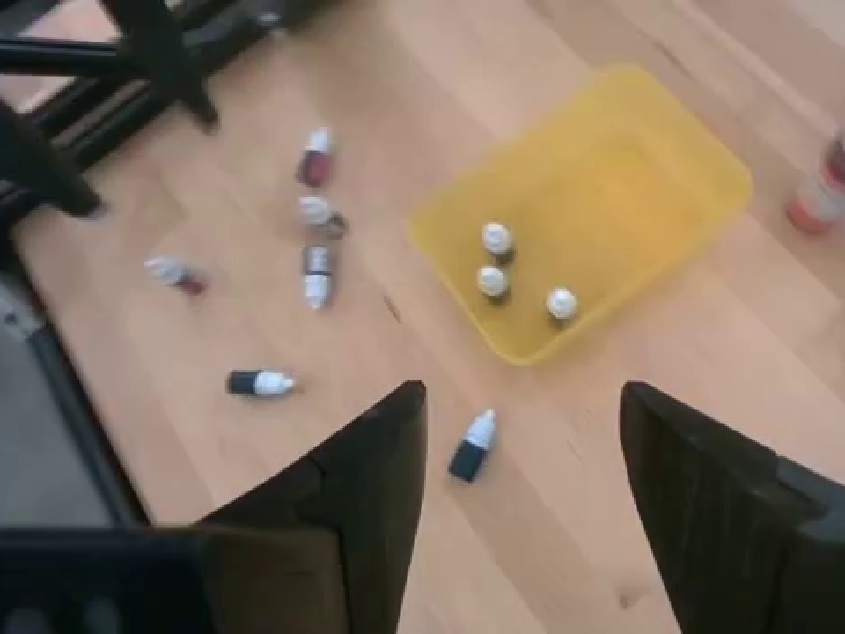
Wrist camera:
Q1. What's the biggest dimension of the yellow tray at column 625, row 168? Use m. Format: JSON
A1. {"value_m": 0.223}

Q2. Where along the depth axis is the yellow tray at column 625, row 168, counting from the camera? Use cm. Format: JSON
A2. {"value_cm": 42.2}

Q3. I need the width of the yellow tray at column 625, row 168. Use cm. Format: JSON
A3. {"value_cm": 15.1}

